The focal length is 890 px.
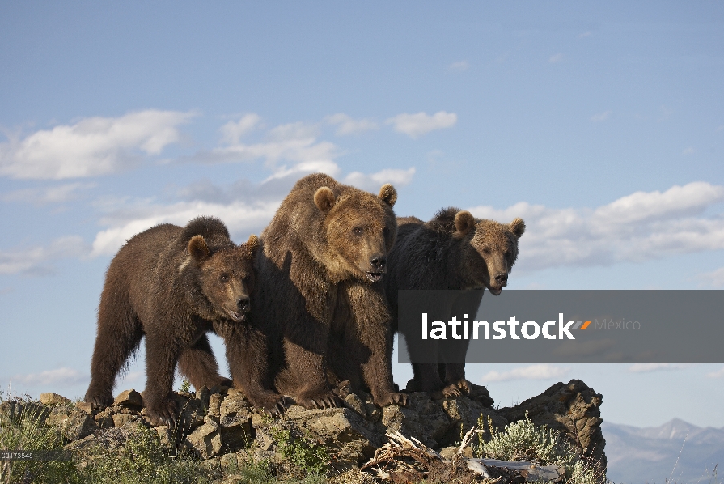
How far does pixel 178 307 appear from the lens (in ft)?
39.5

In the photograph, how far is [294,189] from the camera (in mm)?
13070

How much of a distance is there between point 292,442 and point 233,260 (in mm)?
2538

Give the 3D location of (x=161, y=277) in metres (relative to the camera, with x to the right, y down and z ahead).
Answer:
(-2.76, 0.48, 12.25)

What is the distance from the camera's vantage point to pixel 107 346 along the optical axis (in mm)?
13086

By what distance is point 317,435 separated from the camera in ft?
38.2

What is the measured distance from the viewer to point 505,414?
1491 centimetres

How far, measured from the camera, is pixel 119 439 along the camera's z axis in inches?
459

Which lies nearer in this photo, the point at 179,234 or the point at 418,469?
the point at 418,469

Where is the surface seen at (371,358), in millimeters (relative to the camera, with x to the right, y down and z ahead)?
(137, 1652, 12578)

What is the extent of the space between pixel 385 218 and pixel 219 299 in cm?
247

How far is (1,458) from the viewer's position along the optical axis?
34.1ft

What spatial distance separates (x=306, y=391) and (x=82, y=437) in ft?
9.92

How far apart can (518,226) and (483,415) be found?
3150 mm

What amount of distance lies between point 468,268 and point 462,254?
244 millimetres

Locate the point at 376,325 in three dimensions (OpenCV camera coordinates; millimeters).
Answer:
(204, 1173, 12469)

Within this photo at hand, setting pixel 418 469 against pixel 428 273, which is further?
pixel 428 273

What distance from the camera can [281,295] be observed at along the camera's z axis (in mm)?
12312

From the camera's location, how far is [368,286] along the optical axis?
1245 centimetres

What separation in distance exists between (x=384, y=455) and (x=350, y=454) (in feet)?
2.62
